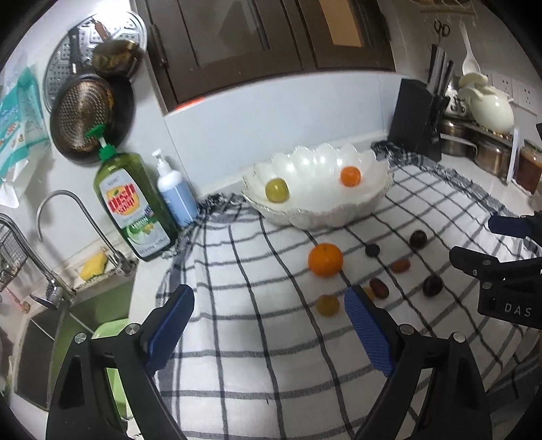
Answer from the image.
From the camera's view, which of right or left makes the statement 'the green fruit at pixel (x=277, y=193) lies to the ___ of the black knife block at pixel (x=415, y=132)' untrue?
A. left
B. right
=> B
If a line-scan sensor read this frame column by column starting from the left edge, which would it capture first, the black knife block at pixel (x=415, y=132) or the green fruit at pixel (x=277, y=193)?
A. the black knife block
B. the green fruit
=> B
